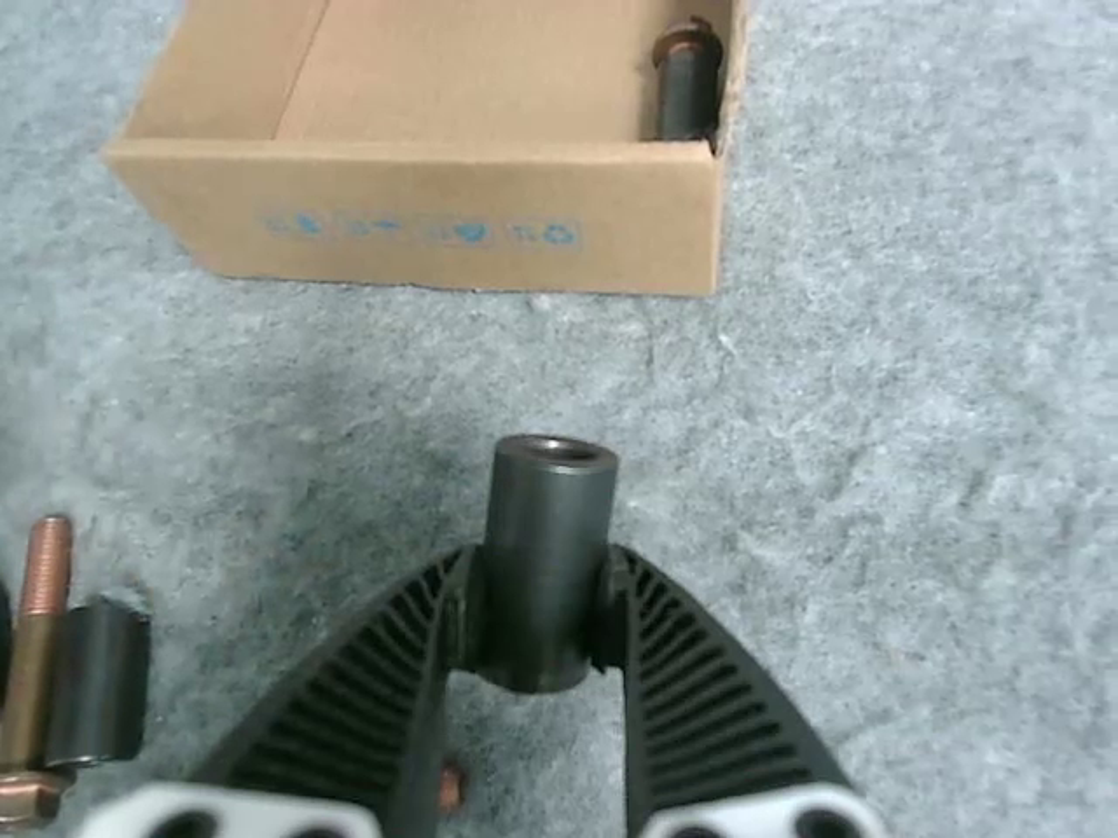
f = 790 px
Of the two, the sleeve and the cardboard box, which is closest to the camera? -> sleeve
Ignore everything else; how wide is the sleeve in centimetres? -> 1.7
Measure how far the sleeve at pixel (x=551, y=526) and the cardboard box at pixel (x=437, y=227) are from each other. Report lengths in centimetres. -> 10.8
What's the biggest dimension of the sleeve in centimetres? -> 4.0
